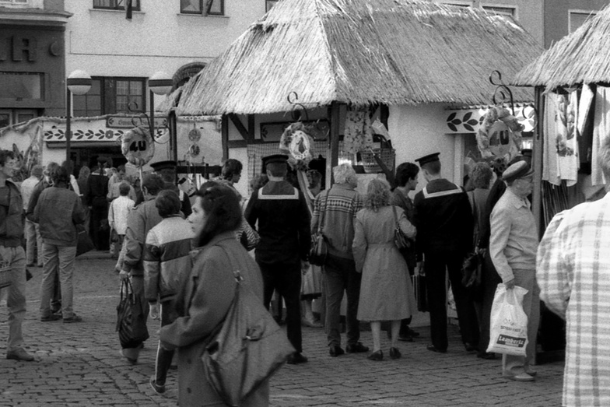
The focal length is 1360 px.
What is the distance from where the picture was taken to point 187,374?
6139mm

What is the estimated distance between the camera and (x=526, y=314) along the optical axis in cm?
1156

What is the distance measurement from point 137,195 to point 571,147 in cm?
984

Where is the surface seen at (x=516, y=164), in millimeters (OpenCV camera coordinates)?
(1833, -338, 11863)

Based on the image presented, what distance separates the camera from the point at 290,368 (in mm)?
12134

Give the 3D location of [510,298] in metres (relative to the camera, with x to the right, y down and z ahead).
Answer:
(1.74, 0.80, 11.57)

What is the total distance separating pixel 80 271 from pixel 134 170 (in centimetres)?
290

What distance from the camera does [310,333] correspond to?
14754mm

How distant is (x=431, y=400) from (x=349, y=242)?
9.41ft

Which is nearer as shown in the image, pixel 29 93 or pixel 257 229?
pixel 257 229

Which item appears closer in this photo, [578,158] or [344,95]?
[578,158]

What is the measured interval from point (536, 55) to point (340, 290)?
701 centimetres

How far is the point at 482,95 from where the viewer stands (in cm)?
1713

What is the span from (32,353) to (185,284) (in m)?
7.01

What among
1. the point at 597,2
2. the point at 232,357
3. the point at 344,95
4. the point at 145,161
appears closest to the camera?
the point at 232,357

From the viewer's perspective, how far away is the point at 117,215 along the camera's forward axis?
2034 centimetres

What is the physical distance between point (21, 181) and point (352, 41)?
9.11 m

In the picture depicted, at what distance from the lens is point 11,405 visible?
10083 millimetres

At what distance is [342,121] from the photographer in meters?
16.2

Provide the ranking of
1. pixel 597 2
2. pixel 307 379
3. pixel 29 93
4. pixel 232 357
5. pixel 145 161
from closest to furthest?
pixel 232 357
pixel 307 379
pixel 145 161
pixel 29 93
pixel 597 2

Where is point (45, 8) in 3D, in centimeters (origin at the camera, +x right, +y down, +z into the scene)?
(-630, -474, 3307)

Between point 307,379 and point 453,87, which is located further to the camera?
point 453,87

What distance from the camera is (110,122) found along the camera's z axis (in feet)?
90.2
